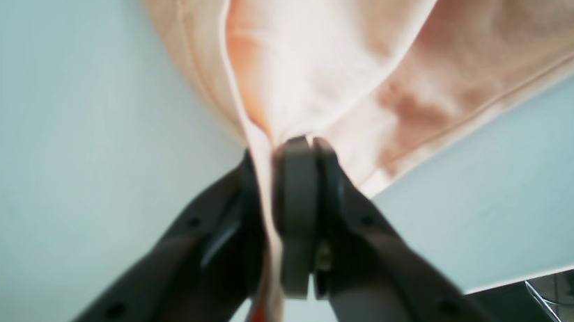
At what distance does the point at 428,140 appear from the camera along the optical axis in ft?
0.43

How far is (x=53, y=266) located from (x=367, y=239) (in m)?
0.20

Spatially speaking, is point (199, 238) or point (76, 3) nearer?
point (199, 238)

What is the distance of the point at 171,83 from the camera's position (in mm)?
176

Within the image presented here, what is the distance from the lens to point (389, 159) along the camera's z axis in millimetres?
136

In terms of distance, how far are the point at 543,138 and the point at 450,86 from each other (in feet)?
0.12

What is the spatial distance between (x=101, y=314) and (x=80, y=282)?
172 millimetres

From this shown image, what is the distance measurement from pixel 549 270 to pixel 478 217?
0.097 ft

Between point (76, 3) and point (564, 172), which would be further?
point (76, 3)

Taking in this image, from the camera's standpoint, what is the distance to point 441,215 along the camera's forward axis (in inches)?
5.52

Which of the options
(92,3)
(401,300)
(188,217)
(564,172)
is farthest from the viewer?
(92,3)

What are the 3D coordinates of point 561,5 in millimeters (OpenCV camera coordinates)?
(84, -48, 118)

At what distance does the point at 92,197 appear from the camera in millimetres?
196

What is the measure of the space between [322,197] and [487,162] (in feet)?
0.24

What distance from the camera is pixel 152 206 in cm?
18.5

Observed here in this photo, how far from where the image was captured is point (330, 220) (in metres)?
0.09

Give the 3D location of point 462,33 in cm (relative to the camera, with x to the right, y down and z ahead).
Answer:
(5.8, -4.2, 12.8)

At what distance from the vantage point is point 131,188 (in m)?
0.19

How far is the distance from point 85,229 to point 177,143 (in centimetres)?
7.6

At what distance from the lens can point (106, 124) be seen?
190mm

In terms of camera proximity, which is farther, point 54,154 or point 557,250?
point 54,154

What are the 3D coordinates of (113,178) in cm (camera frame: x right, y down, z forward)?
(-8.8, 0.9, 19.1)

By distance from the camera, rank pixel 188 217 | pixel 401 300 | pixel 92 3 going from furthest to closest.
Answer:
pixel 92 3 → pixel 188 217 → pixel 401 300
